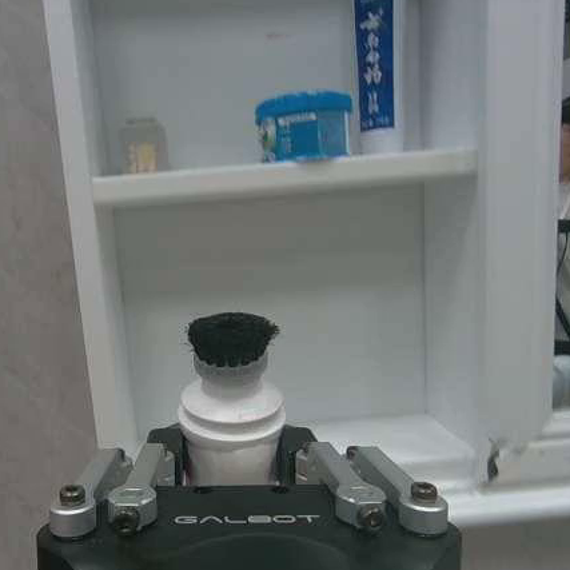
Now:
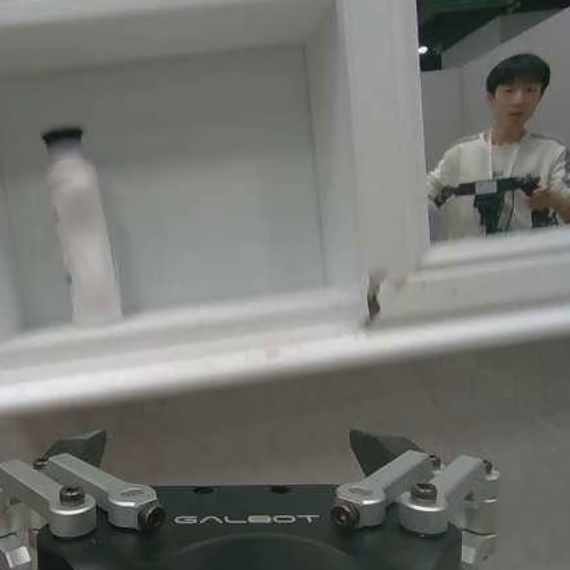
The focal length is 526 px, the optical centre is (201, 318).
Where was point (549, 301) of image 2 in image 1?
out of view
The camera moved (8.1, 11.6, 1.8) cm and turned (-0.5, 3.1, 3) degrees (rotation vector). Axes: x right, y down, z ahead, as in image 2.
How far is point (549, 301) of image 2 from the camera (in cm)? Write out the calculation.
Same point in image 1: out of view, so can't triangulate
Depth ≈ 43.1 cm
